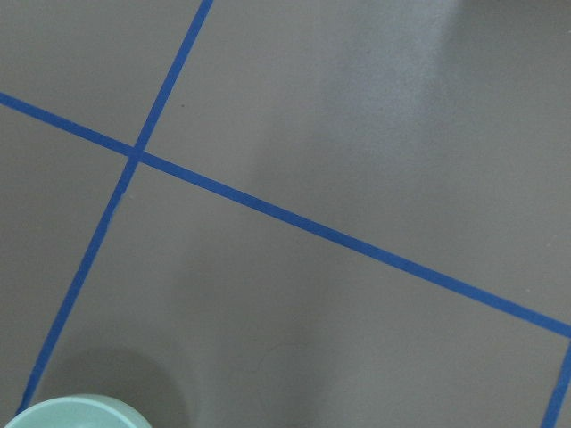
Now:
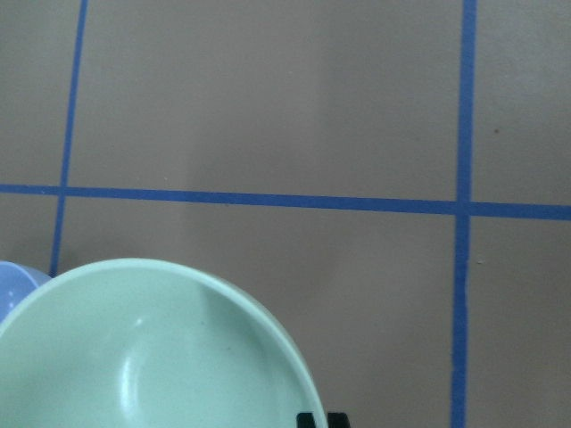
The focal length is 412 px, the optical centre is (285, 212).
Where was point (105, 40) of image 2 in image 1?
out of view
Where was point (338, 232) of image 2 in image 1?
[37, 137]
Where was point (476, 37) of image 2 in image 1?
[199, 22]
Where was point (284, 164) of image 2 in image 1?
[15, 64]
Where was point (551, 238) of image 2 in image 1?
[186, 192]
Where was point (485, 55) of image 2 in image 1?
[199, 39]
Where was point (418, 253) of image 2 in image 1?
[92, 175]
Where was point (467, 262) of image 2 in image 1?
[123, 192]
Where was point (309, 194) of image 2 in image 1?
[26, 98]
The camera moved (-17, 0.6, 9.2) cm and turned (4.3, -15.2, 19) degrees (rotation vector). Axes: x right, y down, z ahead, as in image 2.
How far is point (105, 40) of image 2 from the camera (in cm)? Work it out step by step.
In image 1: out of view, so can't triangulate
Depth: about 44.4 cm
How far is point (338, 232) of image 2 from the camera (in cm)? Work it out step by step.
In image 1: (37, 137)
Lens distortion: small
Without the rotation = (37, 137) rotated by (-4.3, 15.2, -19) degrees = (163, 233)
Disparity in x = 163 - 338 = -175 px
Pixels from centre = 163 - 285 = -122 px
Depth = (focal length * move right - pixels from centre * move ahead) / disparity = (412 * (-17) - (-122) * 9.2) / (-175) = (-7004 - (-1122.4)) / (-175) = -5881.6 / (-175) = 33.6 cm
